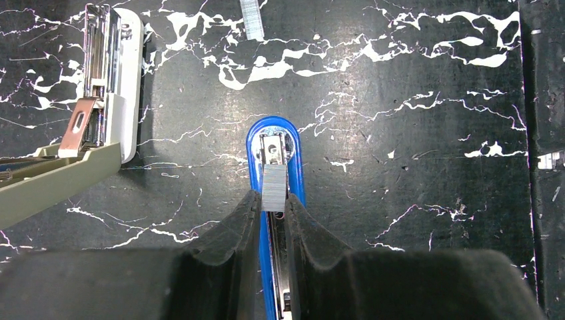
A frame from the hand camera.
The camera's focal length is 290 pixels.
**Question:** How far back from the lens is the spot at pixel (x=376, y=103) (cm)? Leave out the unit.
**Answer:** 20.2

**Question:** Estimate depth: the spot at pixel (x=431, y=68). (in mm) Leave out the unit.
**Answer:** 202

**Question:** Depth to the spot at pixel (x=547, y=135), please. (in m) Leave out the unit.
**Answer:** 0.203

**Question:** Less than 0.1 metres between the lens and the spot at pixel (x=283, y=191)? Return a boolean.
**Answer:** False

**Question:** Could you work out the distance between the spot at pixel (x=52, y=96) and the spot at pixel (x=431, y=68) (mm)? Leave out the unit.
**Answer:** 270

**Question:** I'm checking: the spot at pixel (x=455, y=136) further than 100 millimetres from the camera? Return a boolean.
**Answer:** True

